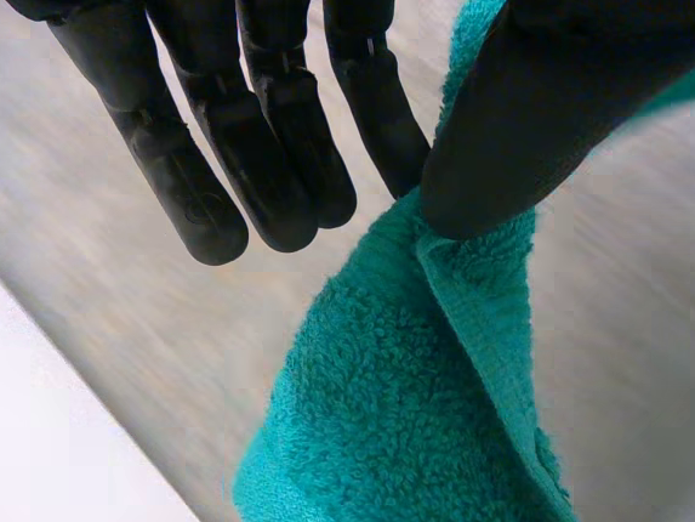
The point at (677, 181) sits 22.7 inches from the camera.
The point at (119, 448) and the point at (69, 158) sit about 16.6 inches from each other.
Of the point at (234, 463) and the point at (69, 158), the lower depth value goes to the point at (234, 463).
The z-distance from the camera to the point at (174, 282) is 25.0 inches.
A straight line from the point at (174, 282) to the point at (55, 369) would be 8.0 inches long.
From the point at (178, 322) to the point at (677, 181) it is 25.5 inches.
The point at (55, 369) is at a depth of 25.2 inches.
